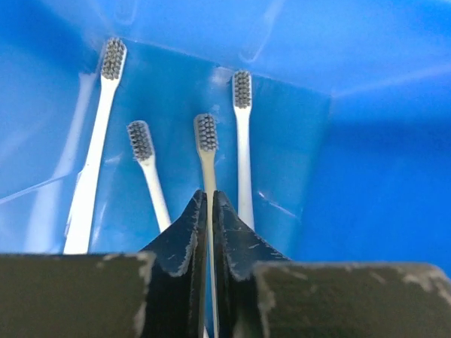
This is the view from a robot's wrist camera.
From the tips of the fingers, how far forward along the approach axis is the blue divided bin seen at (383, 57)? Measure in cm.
2.9cm
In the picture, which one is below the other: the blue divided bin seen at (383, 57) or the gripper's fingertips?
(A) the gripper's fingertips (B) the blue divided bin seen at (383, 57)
(A)
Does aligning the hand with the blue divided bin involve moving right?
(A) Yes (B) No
(A)
